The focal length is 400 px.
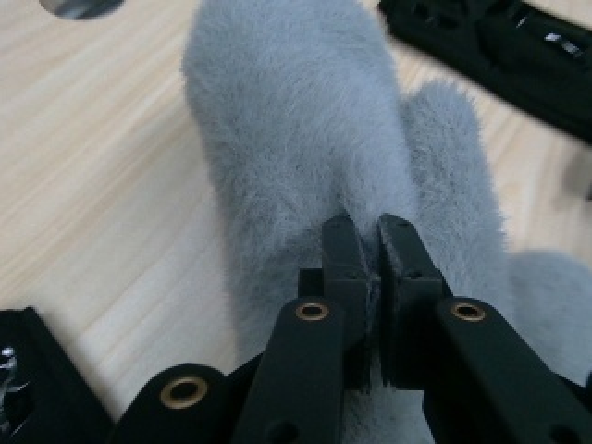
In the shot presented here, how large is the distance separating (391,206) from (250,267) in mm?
49

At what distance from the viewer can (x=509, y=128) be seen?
233 mm

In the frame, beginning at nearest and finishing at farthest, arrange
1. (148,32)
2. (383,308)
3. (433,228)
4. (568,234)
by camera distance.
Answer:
(383,308)
(433,228)
(568,234)
(148,32)

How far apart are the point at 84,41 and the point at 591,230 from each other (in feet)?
0.99

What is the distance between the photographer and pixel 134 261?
0.605 ft

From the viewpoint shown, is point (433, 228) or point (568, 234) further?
point (568, 234)

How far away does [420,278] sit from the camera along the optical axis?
0.08 meters

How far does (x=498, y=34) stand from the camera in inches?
9.50

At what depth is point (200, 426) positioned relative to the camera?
5.3cm

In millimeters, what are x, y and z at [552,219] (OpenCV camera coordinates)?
(141, -2, 209)

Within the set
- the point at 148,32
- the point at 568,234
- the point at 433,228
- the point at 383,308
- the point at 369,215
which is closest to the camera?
the point at 383,308

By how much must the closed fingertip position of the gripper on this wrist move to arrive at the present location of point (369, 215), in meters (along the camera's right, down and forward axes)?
(0.003, -0.009, 0.007)

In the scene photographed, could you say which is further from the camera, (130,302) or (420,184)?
(130,302)

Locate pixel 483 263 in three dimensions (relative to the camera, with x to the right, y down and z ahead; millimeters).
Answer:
(71, 16, 146)

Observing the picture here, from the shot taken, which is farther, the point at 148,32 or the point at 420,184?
the point at 148,32

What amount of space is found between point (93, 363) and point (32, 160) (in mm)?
104

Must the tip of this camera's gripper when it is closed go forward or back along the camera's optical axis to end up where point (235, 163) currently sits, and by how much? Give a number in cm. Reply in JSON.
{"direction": "forward", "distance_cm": 2.8}

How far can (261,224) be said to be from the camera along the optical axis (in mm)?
132

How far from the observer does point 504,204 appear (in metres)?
0.21

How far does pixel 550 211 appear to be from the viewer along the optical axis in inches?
8.29

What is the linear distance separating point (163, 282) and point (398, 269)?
12.9 centimetres

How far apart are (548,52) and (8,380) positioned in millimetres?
316

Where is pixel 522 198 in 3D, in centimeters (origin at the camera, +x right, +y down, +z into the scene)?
(12.6, -1.3, 21.3)

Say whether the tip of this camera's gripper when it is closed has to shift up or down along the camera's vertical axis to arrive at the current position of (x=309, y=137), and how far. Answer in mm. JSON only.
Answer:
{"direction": "up", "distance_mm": 35}

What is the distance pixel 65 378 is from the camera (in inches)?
6.04

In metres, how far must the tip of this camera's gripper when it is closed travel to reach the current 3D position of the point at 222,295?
0.09
